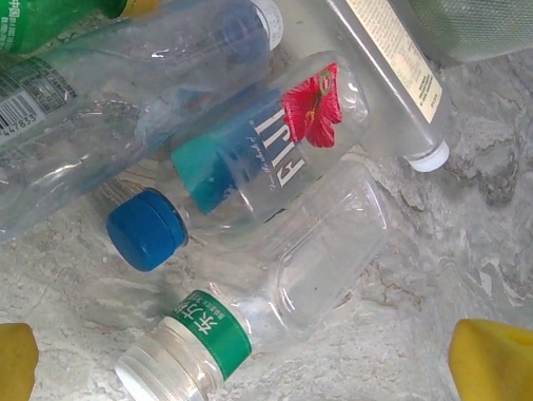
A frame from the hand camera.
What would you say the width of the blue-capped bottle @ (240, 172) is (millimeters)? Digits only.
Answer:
52
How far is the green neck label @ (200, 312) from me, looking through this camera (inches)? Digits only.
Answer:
7.1
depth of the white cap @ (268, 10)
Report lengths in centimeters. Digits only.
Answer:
21.3
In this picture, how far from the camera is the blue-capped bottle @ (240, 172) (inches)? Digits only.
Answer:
7.1
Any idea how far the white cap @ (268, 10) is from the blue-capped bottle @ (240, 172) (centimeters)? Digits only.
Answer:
9.2
